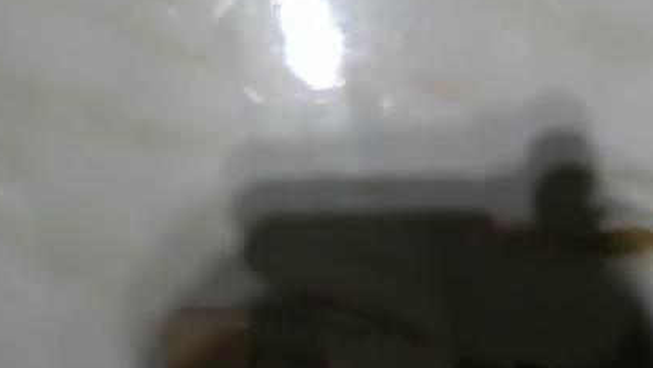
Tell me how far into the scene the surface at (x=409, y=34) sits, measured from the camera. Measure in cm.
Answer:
27.9 cm
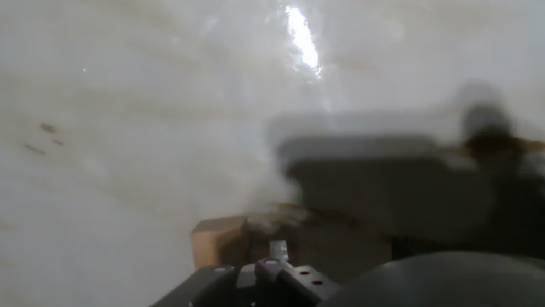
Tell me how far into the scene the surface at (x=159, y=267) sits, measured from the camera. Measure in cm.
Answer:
29.9 cm
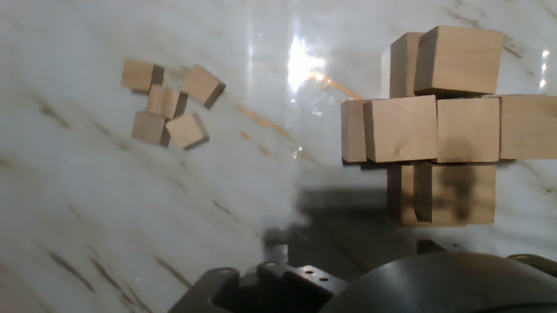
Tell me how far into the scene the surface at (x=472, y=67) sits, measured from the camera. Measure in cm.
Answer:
30.3 cm
